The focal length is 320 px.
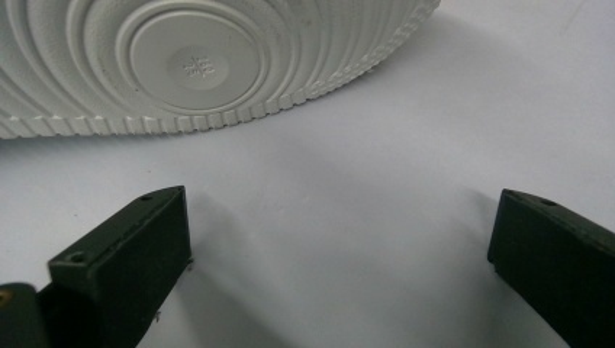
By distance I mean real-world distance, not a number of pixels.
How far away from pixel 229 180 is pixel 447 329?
79 millimetres

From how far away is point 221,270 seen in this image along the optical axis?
8.7 cm

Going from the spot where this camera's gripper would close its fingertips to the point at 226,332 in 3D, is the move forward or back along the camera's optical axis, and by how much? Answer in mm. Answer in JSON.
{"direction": "back", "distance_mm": 32}

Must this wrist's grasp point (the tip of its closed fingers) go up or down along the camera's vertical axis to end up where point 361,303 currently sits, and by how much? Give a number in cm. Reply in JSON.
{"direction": "down", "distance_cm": 3.3}

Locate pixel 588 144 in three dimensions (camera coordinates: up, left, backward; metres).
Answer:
(0.011, -0.105, -0.116)

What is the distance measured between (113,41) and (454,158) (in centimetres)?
11.4

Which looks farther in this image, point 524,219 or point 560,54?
point 560,54

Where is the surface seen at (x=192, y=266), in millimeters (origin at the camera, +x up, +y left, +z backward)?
(-26, 32, -88)

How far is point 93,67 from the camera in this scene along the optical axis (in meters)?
0.088

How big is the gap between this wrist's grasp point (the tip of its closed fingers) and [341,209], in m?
0.007

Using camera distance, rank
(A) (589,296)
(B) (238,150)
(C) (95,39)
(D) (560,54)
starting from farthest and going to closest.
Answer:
(D) (560,54)
(B) (238,150)
(C) (95,39)
(A) (589,296)

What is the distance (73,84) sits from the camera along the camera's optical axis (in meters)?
0.091

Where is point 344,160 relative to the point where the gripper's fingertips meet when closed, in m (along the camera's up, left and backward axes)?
(0.011, -0.005, 0.000)

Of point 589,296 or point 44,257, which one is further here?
point 44,257

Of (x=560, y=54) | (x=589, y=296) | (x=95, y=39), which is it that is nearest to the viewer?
(x=589, y=296)

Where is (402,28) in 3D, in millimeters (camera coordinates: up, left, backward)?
(44, -29, -96)

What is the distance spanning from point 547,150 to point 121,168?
5.92 inches

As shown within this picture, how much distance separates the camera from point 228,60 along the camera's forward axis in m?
0.082

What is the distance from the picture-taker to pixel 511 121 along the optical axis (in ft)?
0.399

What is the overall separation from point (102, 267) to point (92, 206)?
52 millimetres

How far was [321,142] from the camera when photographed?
0.361 feet

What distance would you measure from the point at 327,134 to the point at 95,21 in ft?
0.245

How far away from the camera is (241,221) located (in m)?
0.093

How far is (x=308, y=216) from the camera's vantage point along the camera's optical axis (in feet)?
0.350

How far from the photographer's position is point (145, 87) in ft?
0.290

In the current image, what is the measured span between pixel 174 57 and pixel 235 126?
34mm
